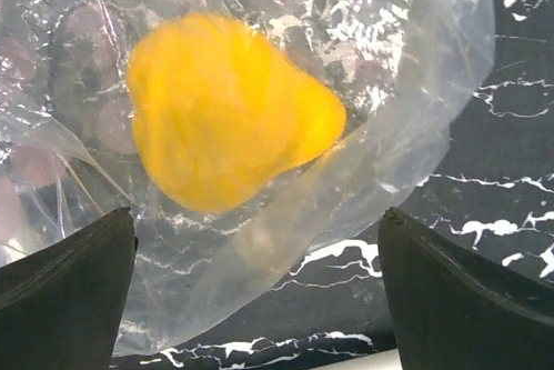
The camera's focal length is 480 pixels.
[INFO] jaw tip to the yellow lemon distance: 6.0 centimeters
